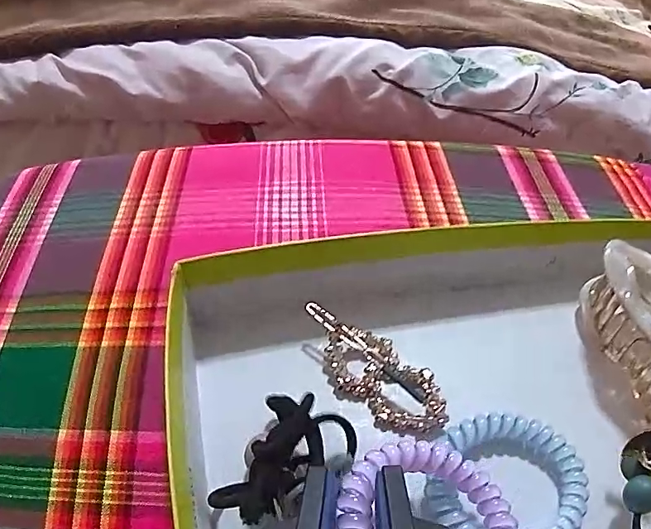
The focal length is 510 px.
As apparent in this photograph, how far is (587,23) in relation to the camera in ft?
2.64

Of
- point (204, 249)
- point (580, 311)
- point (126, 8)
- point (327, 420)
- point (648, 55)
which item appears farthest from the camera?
point (648, 55)

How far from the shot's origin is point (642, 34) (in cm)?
85.8

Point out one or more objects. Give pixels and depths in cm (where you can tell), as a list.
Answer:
- green-rimmed tray (179, 415): 13.6 cm
- purple spiral hair tie (420, 515)
- black beaded hair tie (646, 482)
- gold rhinestone clip (377, 378): 17.2 cm
- blue spiral hair tie (538, 482)

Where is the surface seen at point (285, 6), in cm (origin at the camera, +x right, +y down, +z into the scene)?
(-5.5, -33.9, 60.2)

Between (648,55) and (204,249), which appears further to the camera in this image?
(648,55)

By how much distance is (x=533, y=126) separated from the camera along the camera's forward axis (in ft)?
1.73

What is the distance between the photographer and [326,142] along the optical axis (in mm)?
287

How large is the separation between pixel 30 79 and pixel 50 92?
3.4 cm

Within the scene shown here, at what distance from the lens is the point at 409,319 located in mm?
195

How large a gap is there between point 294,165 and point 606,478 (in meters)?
0.21

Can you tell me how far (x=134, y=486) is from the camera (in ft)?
0.47

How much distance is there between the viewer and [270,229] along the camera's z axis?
0.767 feet

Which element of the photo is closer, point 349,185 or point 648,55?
point 349,185

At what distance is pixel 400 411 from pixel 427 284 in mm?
56

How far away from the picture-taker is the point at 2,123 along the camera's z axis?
482 mm

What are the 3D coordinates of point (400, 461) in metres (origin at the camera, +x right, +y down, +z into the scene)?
(0.020, 0.054, 0.131)

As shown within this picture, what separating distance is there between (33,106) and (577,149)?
2.030 feet
